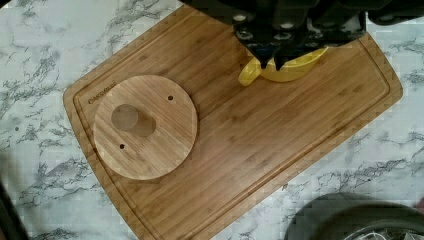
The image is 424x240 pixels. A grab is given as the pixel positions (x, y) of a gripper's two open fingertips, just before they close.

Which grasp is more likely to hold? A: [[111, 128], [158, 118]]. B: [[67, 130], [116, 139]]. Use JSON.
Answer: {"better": "A", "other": "misses"}

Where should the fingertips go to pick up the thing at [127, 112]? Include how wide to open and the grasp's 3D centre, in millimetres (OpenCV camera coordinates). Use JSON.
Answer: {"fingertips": [[126, 141], [143, 101]], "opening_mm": 52, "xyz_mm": [-99, 5, 375]}

